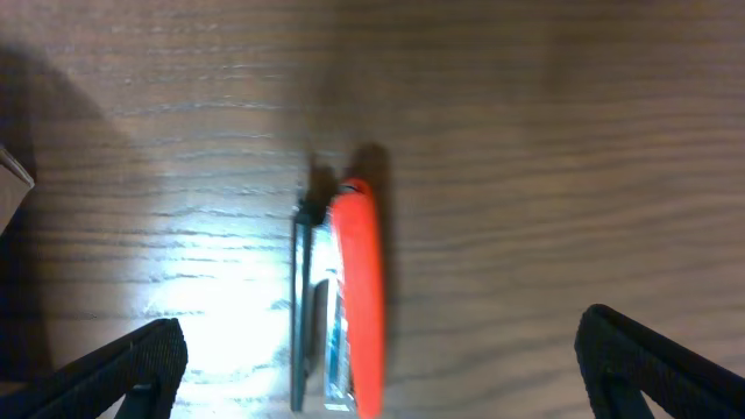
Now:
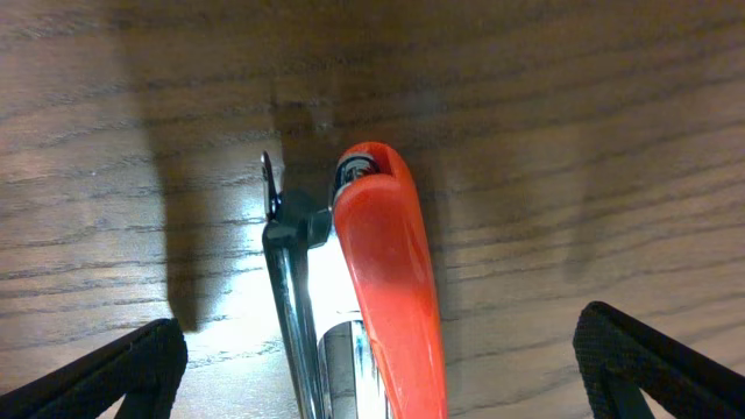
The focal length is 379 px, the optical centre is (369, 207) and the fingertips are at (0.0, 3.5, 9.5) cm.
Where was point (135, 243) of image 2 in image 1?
[212, 222]
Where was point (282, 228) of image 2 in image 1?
[302, 214]
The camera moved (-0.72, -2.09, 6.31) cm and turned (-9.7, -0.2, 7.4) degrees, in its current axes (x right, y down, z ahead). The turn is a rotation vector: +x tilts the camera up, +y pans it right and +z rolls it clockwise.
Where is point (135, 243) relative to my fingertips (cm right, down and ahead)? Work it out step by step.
Same point in image 1: (212, 222)
Lens distortion: small
With the camera's turn undone = (212, 222) rotated by (9.7, 0.2, -7.4) degrees = (212, 178)
Parallax in x = 212 − 135 = 77 px
Pixels from centre = 212 − 369 = -157 px
Depth = (focal length × move right − pixels from centre × move ahead) ÷ parallax = (379 × (-0.72) − (-157) × 6.31) ÷ 77 = (-272.88 − (-990.67)) ÷ 77 = 717.79 ÷ 77 = 9.3 cm
Right of the camera = (x − centre x) × depth ÷ focal length = (135 − 369) × 9.3 ÷ 379 = -5.7 cm
Down from the camera = (y − centre y) × depth ÷ focal length = (243 − 207) × 9.3 ÷ 379 = 0.9 cm
Offset = (right, down, depth) − fingertips = (-5.7, 0.9, 9.3) − (0.0, 3.5, 9.5) = (-5.7, -2.6, -0.2) cm
Would the fingertips close on that exact spot? no
